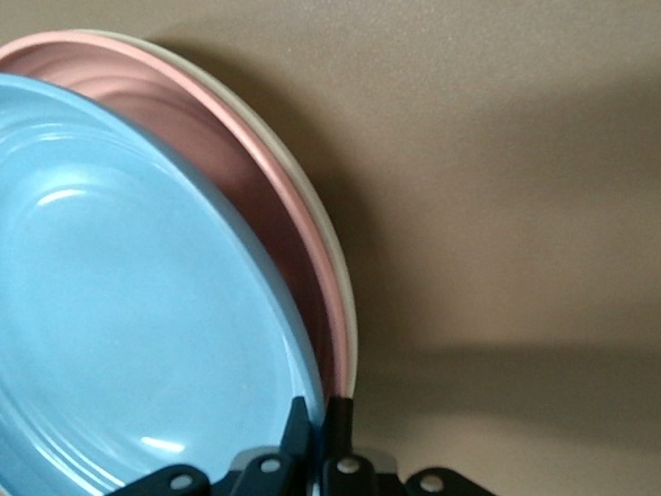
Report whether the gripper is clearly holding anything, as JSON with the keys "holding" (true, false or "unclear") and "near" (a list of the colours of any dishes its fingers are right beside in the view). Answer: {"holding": "unclear", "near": ["blue", "pink", "beige"]}
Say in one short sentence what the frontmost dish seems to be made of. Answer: It seems to be made of smooth, glossy plastic or glazed ceramic.
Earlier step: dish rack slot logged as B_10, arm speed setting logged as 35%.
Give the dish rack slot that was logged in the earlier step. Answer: Slot B_10
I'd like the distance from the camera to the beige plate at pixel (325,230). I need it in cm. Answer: It's about 15.4 centimeters away.
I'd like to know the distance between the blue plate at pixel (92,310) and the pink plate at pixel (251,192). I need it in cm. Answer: My estimate is 8.9 centimeters.
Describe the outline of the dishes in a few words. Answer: Round, with curved rims
